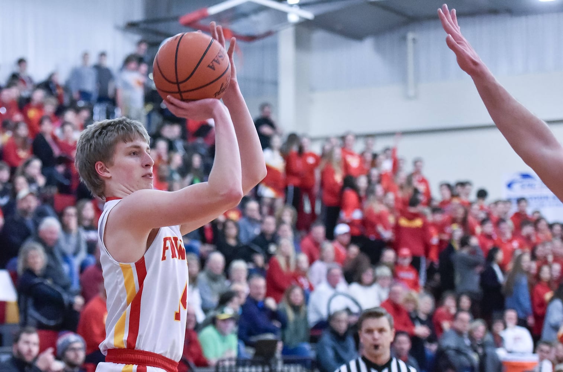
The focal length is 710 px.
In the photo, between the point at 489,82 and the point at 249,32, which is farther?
the point at 249,32

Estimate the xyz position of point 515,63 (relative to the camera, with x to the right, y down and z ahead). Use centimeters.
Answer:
(590, -309, 1797)

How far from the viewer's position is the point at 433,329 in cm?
983

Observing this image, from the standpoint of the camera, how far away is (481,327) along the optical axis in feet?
31.2

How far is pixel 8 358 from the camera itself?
6.50m

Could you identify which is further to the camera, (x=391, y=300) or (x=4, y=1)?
(x=4, y=1)

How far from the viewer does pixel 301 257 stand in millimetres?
10117

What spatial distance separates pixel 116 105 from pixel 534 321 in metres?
9.28

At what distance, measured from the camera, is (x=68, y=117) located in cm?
1124

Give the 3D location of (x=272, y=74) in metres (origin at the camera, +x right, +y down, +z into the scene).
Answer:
(-0.26, -3.22, 20.67)

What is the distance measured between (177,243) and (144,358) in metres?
0.47

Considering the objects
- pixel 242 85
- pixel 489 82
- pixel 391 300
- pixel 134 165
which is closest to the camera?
pixel 489 82

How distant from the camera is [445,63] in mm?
18859

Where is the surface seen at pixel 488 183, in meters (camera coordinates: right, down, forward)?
(5.22, -0.05, 18.03)

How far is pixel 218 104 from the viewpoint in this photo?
275 centimetres

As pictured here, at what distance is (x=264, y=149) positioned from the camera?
529 inches

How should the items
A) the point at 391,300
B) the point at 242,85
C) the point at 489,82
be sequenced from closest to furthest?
the point at 489,82, the point at 391,300, the point at 242,85

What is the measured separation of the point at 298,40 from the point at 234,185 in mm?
17758

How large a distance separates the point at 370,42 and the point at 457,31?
18.3 m

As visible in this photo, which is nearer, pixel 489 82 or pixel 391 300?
pixel 489 82

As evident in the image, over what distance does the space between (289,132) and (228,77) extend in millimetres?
16321

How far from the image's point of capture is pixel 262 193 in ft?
41.5

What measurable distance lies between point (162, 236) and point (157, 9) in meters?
18.4
